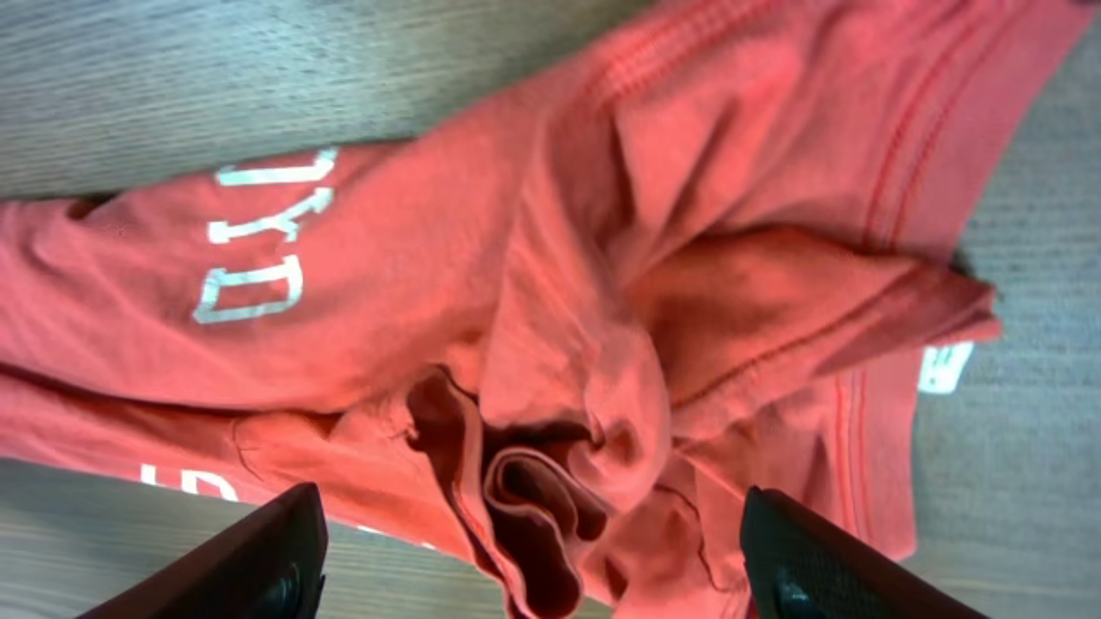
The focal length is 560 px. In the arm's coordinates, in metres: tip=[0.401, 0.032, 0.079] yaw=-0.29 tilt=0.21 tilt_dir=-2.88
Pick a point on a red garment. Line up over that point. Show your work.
Red garment: at (547, 320)
Where the gripper would land: (586, 328)
Error right in the image ≈ -0.011 m
Error up in the image ≈ -0.001 m
Image right, in the arm's axes = (cos(yaw), sin(yaw)) = (cos(-0.29), sin(-0.29)) = (0.958, -0.286)
Image up, in the arm's axes = (-sin(yaw), cos(yaw)) = (0.286, 0.958)
Move = error right · image right + error up · image up = -0.011 · (0.958, -0.286) + (-0.001) · (0.286, 0.958) = (-0.011, 0.002) m
Target = tip + move = (0.401, 0.032) + (-0.011, 0.002) = (0.390, 0.034) m
Length of the move = √((-0.011)² + 0.002²) = 0.011 m
Lined up before the move (within 0.02 m)? 0.011 < 0.02, so yes
